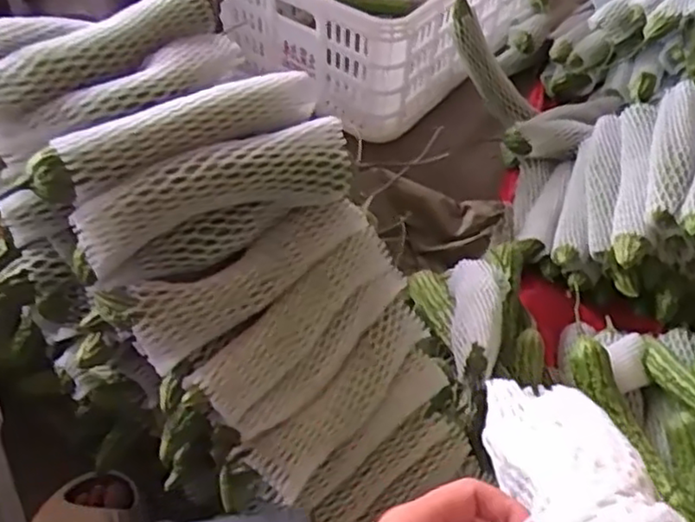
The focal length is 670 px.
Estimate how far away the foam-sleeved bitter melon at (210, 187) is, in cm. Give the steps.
Opposite edges: (87, 260), (343, 132)
True size ~ 23.8 cm
Apparent size = sqrt((343 - 87)**2 + (260 - 132)**2) = 286 px
Distance = focal length * true size / apparent size = 670 * 23.8 / 286 = 55.8 cm
